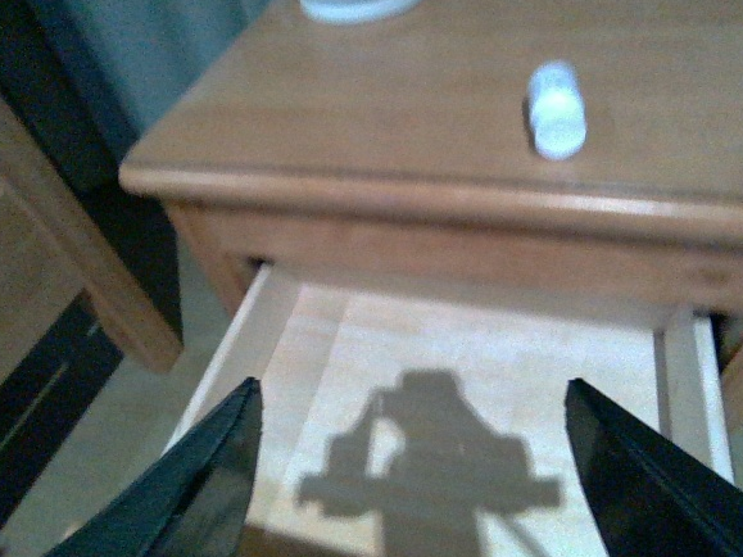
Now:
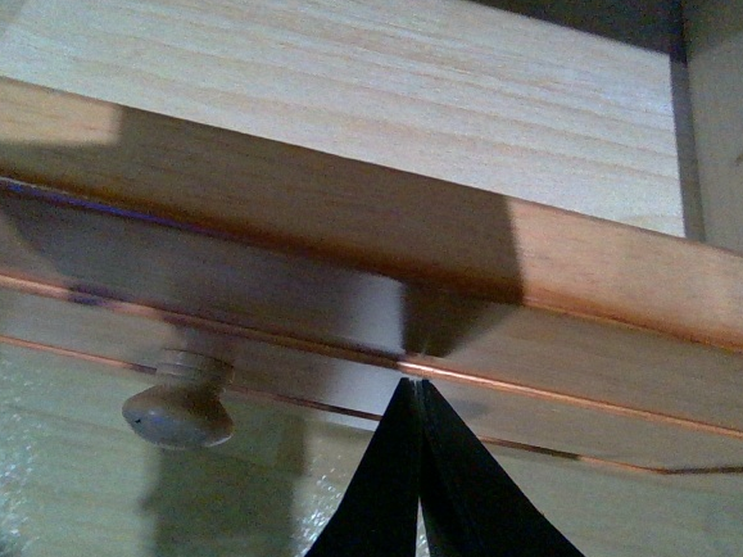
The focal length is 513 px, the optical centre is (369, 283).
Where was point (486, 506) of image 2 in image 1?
on the gripper
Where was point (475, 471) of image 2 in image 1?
on the gripper
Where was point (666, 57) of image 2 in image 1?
[651, 334]
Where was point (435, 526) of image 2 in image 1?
on the gripper
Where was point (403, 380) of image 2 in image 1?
on the gripper
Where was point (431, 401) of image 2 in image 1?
on the gripper
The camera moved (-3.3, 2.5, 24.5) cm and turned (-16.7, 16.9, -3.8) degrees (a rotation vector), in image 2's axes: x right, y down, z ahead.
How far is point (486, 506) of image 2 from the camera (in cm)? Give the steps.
In image 1: it moves with the camera, so can't triangulate
Depth by eye ~ 6.7 cm
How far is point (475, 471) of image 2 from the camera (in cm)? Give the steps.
In image 1: it moves with the camera, so can't triangulate
Depth by eye ~ 7.3 cm
